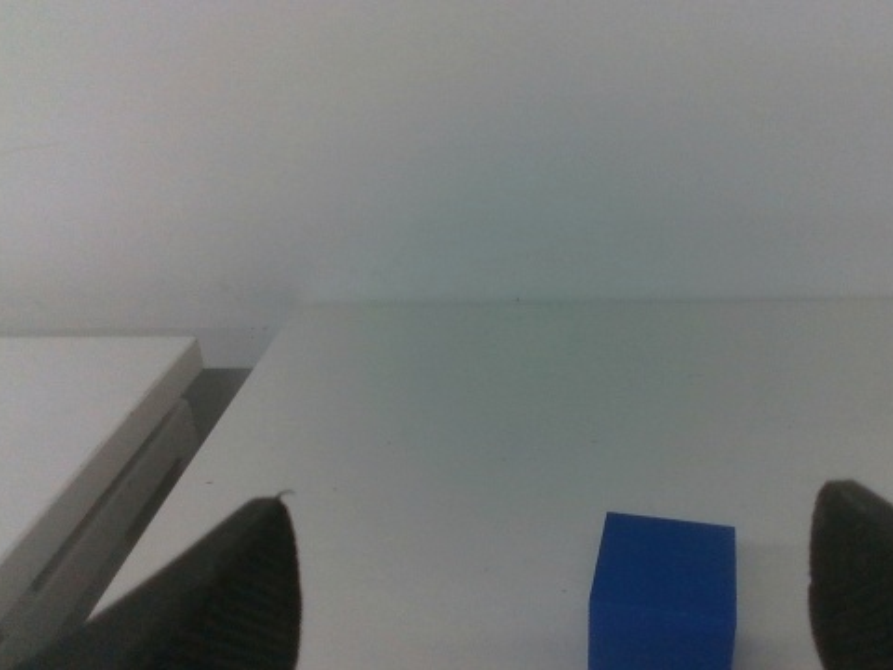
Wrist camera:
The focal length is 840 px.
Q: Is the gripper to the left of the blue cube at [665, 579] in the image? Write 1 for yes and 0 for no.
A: 1
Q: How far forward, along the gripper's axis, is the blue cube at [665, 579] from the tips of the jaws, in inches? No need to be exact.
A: 6 in
